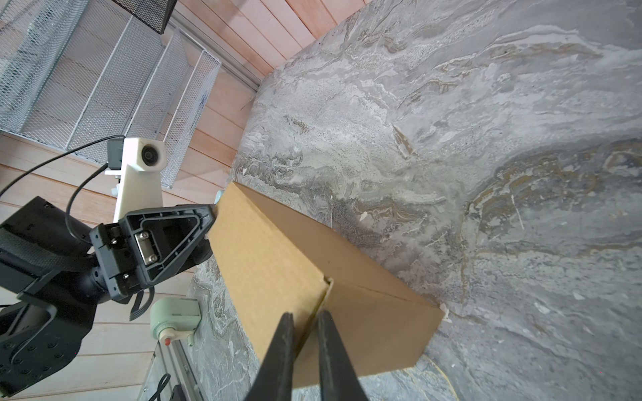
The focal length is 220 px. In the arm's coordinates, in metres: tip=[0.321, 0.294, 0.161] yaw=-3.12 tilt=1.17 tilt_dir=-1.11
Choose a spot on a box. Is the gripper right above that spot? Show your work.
Box: pixel (291, 266)
Going straight down, the gripper lands at: (357, 327)
Gap right in the image ~ -0.009 m
Gap up in the image ~ 0.024 m
Image right, in the arm's axes = (cos(yaw), sin(yaw)) = (cos(-3.12), sin(-3.12)) = (-1.000, -0.022)
Image up, in the arm's axes = (-sin(yaw), cos(yaw)) = (0.022, -1.000)
Move = gap right * image right + gap up * image up = -0.009 * (-1.000, -0.022) + 0.024 * (0.022, -1.000) = (0.010, -0.024) m
Goal = tip + move = (0.321, 0.294) + (0.010, -0.024) = (0.331, 0.270) m
Distance to move = sqrt(0.010**2 + (-0.024)**2) = 0.026 m
Lined up (within 0.02 m)? 0.026 >= 0.02, so no
